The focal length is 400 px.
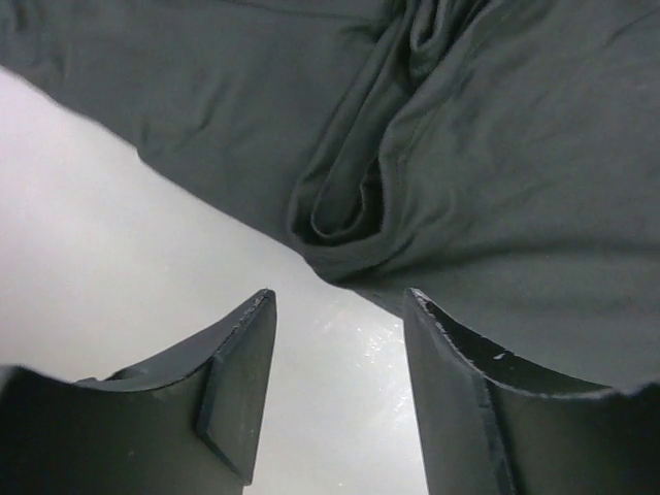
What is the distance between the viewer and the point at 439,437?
0.308 feet

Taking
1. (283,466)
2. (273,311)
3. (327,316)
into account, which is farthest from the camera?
(283,466)

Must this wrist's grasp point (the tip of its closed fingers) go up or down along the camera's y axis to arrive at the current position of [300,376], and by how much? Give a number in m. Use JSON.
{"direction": "down", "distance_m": 0.053}

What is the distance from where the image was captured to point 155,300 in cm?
23.4

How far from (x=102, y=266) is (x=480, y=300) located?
210 millimetres

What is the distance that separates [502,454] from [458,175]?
137 mm

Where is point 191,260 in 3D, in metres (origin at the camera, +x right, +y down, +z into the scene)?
(-0.081, 0.007, 0.225)

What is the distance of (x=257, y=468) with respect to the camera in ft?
0.800

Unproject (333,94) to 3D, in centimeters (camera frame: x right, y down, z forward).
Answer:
(-0.1, -6.9, 18.0)

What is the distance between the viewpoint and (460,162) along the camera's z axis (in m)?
0.177

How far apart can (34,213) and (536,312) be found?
278 mm

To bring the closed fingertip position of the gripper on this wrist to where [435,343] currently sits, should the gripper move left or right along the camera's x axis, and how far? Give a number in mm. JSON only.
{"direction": "right", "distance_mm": 23}

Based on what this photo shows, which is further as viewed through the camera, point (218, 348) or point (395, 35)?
point (395, 35)

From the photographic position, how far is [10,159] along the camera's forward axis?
0.233 m

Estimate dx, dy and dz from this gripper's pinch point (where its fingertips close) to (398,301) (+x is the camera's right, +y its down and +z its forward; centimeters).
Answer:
(2.9, 0.6, 4.3)

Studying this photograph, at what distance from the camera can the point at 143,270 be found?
231 mm

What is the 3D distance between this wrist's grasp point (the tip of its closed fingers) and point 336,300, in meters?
0.066

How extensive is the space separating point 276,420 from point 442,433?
0.542 ft

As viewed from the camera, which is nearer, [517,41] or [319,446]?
[517,41]

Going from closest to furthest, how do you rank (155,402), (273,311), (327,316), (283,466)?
(155,402) < (273,311) < (327,316) < (283,466)

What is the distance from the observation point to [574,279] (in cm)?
16.9

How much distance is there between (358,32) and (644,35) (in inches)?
4.55

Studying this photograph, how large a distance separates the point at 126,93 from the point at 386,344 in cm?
18.1

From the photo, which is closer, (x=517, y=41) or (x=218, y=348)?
(x=218, y=348)

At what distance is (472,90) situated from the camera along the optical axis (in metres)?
0.171

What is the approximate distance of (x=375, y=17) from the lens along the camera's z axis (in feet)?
0.559

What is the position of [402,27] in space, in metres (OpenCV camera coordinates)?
(0.028, -0.093, 0.168)
